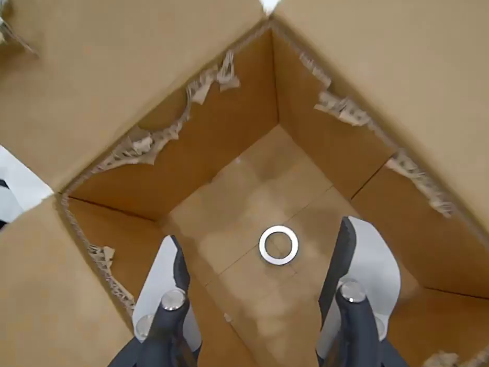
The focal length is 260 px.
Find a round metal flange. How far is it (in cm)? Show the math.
Pixel: (286, 230)
Edges: (258, 245), (298, 245)
Apparent size = 298 − 258 = 40 px
Real size ≈ 5.1 cm
Depth = focal length × real size / apparent size = 260 × 5.1 / 40 = 33.1 cm
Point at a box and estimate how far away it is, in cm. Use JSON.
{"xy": [404, 92], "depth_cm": 18.0}
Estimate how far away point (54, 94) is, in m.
0.188
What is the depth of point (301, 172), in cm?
35.1
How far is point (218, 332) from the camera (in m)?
0.296
